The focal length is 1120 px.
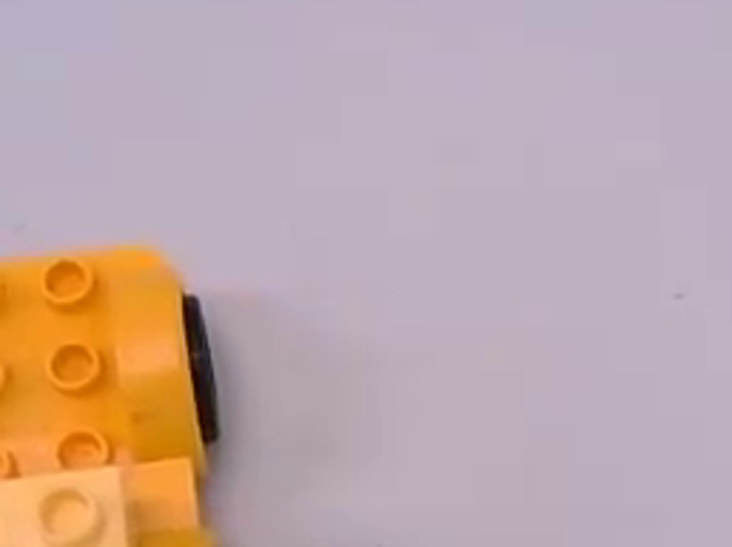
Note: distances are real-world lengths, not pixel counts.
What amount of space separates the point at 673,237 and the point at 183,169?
0.101 m

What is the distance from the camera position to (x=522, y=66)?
0.820 feet

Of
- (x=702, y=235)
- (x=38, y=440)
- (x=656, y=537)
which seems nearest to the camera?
(x=38, y=440)

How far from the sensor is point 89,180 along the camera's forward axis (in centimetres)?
23.2

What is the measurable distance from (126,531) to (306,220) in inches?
3.52

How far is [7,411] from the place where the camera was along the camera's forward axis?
182 millimetres

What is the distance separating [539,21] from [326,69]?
49 mm

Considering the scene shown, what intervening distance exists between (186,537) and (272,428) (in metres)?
0.041

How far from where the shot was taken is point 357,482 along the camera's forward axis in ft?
0.668

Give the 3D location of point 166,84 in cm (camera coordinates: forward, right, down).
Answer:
(24.3, -4.2, -3.9)

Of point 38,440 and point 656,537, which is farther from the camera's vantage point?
point 656,537

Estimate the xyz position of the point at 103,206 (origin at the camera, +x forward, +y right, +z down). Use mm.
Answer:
(229, -53, -13)

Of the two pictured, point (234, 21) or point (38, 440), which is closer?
point (38, 440)

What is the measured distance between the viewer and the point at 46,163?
23.3 centimetres

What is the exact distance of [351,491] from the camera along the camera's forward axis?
203 millimetres

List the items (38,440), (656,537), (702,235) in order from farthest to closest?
1. (702,235)
2. (656,537)
3. (38,440)

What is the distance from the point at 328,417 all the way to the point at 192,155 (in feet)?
0.211

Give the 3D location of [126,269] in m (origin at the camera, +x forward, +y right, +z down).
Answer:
(0.190, -0.041, 0.000)

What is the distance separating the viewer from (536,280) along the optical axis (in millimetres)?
225

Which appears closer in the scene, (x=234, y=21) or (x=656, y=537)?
(x=656, y=537)

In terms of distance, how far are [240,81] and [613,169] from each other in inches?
3.18

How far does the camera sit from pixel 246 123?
0.240m

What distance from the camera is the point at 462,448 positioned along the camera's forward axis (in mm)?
208
